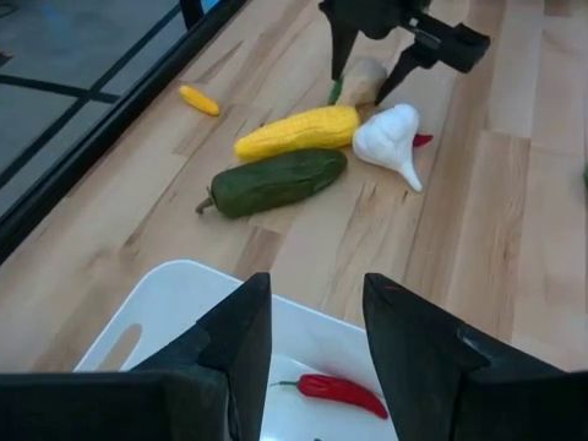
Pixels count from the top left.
Lateral shift needed to align the end effector with the green cucumber at pixel (x=267, y=184), in cm? Tell me briefly. -> 2 centimetres left.
How far does the hand have to reach forward to get level with the green cucumber at pixel (x=267, y=184), in cm? Tell me briefly. -> 23 centimetres or so.
Left or right of the claw is the red chili at pixel (x=319, y=386)? Tell me briefly. -> Right, I think.
How far does the hand have to reach forward to get level with the red chili at pixel (x=319, y=386), in cm? Tell me briefly. -> Approx. 10 centimetres.
